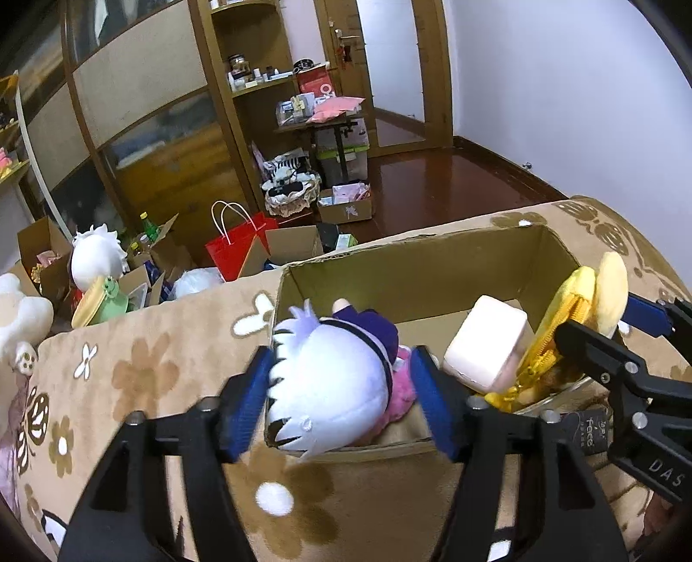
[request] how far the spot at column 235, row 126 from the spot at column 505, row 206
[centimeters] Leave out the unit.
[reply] 140.9
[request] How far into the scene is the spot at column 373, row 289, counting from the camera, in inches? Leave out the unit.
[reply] 9.5
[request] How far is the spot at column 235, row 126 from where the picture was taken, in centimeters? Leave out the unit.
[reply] 91.7
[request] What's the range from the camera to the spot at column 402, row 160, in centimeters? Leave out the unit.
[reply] 175.9
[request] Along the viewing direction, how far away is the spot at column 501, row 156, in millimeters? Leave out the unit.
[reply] 1431
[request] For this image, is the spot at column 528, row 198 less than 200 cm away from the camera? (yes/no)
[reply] Yes
